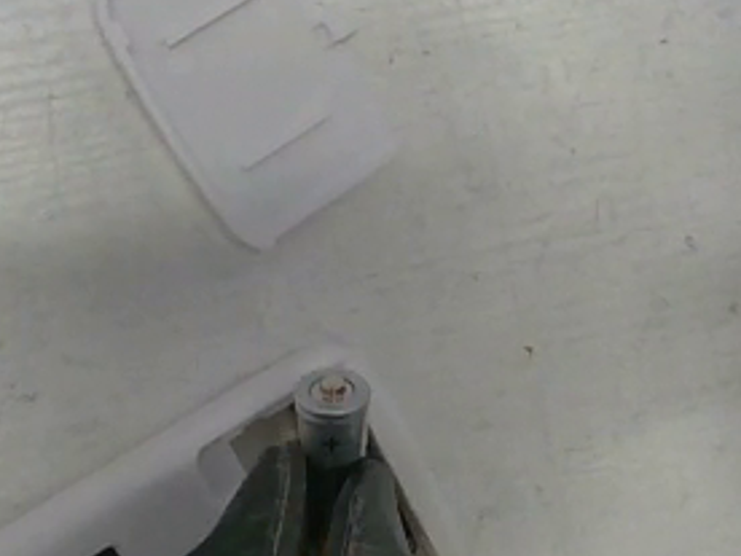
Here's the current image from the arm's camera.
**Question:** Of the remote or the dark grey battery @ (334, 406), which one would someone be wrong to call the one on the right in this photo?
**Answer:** The remote.

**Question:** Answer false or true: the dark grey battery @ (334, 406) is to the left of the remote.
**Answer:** False.

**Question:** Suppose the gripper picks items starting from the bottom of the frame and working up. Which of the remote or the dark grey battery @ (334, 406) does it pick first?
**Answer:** The remote.

